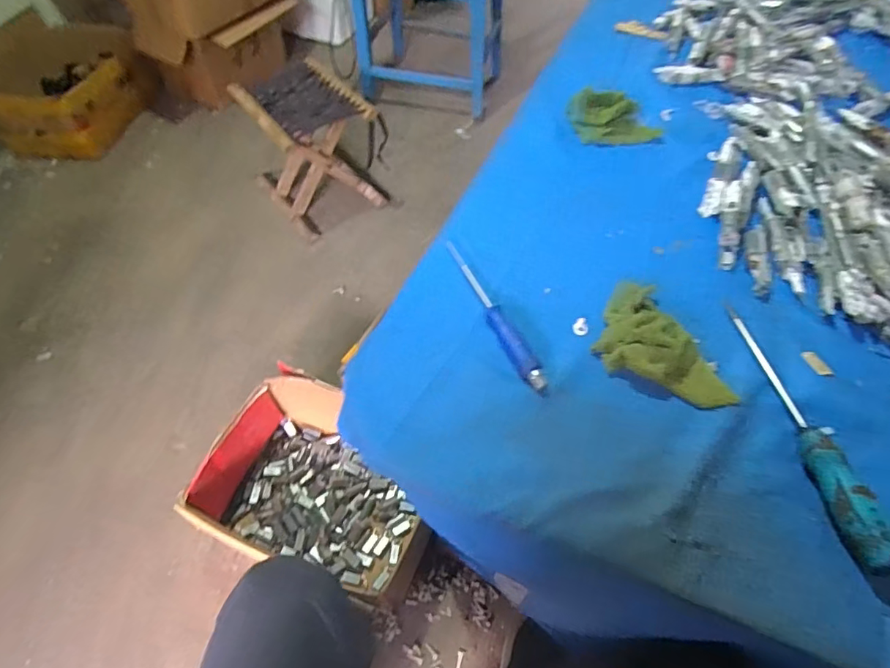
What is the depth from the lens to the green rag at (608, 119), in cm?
64.4
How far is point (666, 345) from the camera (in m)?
0.429
